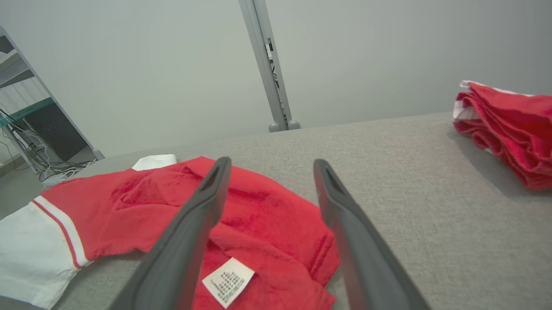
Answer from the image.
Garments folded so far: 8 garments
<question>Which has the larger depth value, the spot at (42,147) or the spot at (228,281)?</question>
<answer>the spot at (42,147)</answer>
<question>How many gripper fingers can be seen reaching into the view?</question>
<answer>Two gripper fingers are visible.</answer>
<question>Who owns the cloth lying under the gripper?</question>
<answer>The photo can't tell that.</answer>
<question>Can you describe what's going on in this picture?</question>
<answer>Two dark gripper fingers hover above a spread-out red and white cloth on a grey surface, with a folded red cloth off to the right and a pale wall behind.</answer>
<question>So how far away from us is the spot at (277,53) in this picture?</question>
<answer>61.3 centimetres</answer>
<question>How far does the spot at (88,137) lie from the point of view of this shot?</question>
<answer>105.7 centimetres</answer>
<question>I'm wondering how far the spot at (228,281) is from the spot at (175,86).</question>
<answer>75.6 centimetres</answer>
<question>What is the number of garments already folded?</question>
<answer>8 garments</answer>
